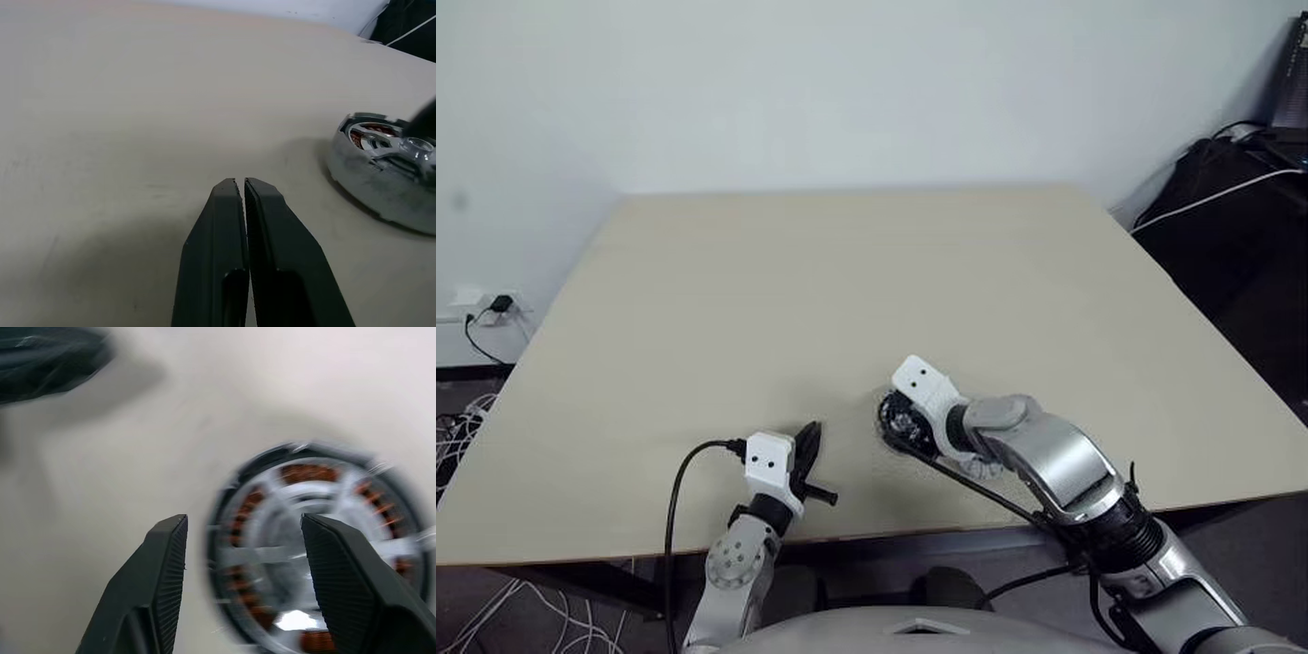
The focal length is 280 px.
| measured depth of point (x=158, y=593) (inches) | 2.4 |
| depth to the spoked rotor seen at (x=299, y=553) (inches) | 4.4 |
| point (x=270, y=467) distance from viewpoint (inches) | 4.8 |
